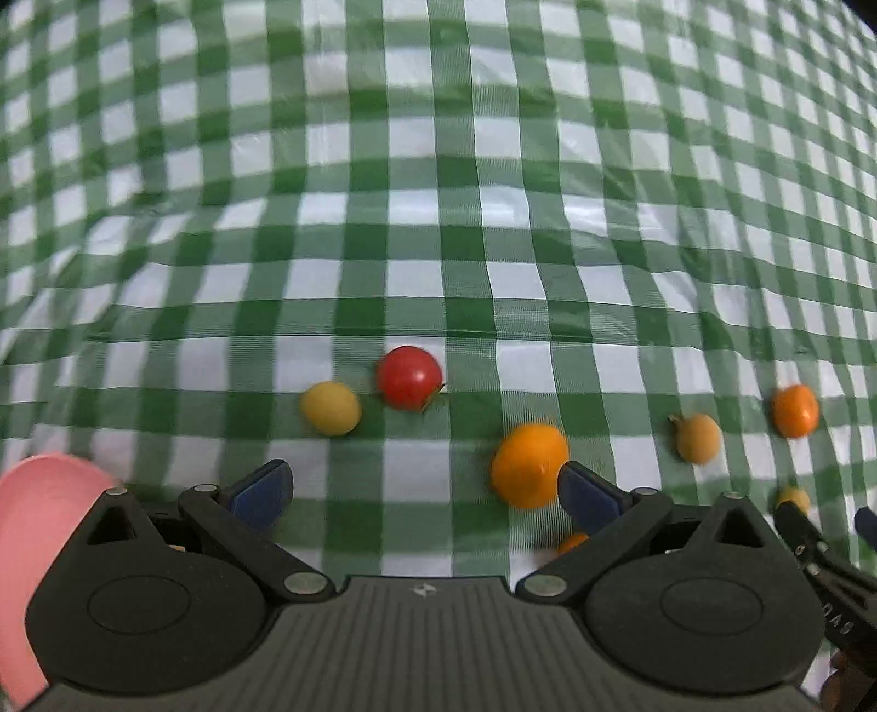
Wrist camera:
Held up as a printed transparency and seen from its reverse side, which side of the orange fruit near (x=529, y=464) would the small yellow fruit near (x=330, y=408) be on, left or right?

right

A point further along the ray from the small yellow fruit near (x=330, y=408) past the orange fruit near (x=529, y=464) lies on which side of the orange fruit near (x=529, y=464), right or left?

right

